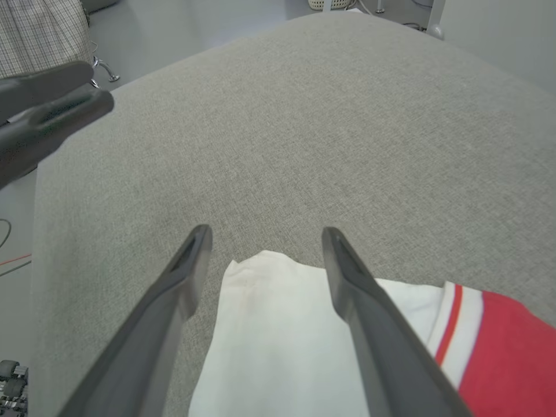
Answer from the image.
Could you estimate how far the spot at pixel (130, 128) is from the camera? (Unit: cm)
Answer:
29.7 cm.
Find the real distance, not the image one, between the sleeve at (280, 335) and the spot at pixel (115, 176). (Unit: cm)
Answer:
21.3 cm.
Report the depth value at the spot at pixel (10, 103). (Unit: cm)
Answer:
12.7 cm.
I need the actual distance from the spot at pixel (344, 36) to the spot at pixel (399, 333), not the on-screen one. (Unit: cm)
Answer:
37.4 cm.
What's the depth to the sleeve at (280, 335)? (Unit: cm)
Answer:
14.8 cm.
